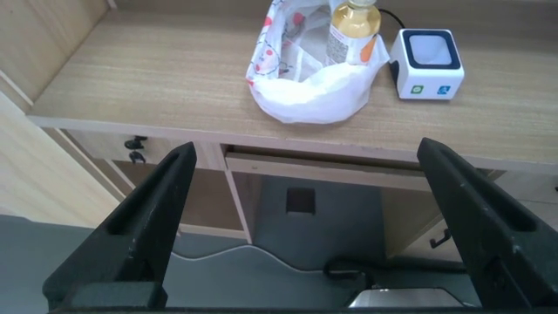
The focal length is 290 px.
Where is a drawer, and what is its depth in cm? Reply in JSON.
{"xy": [103, 144], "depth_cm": 54.2}
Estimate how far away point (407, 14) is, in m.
0.655
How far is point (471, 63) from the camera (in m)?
0.561
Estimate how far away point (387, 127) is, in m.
0.466
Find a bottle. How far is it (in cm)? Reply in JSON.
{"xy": [357, 18], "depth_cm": 38.2}
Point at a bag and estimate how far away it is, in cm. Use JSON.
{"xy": [305, 92], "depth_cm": 41.8}
